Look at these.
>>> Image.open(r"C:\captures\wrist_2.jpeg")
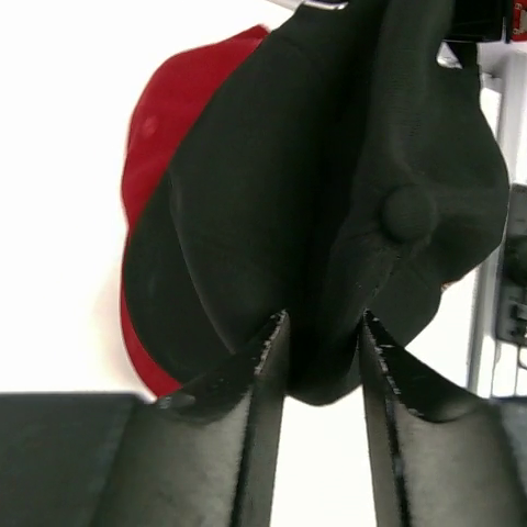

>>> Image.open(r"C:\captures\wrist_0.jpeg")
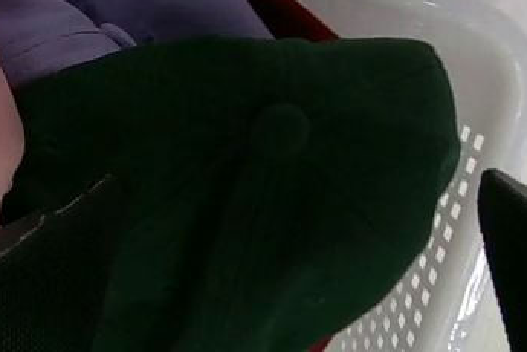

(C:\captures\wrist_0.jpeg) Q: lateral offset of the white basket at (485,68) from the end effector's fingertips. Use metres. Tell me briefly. Best guess: 0.074 meters to the right.
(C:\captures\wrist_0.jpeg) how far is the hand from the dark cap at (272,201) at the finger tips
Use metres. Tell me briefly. Looks like 0.020 meters.
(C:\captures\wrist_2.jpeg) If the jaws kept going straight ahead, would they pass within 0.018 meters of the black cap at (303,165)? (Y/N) N
